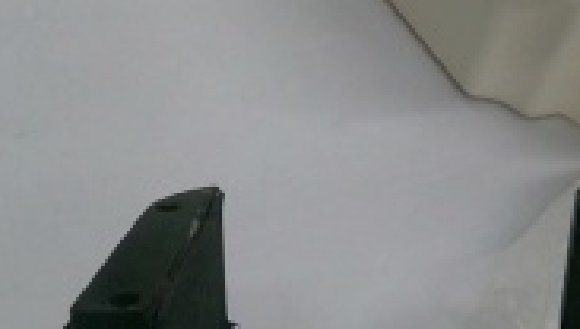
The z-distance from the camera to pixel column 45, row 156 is 7.4 inches.
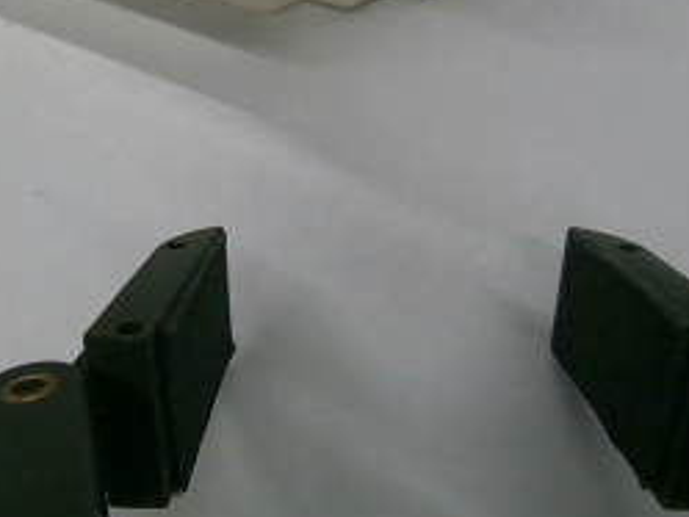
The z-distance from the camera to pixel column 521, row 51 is 5.7 inches.
